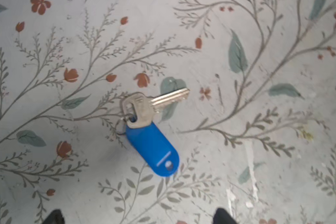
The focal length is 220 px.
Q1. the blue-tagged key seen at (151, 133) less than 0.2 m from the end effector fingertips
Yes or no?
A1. yes

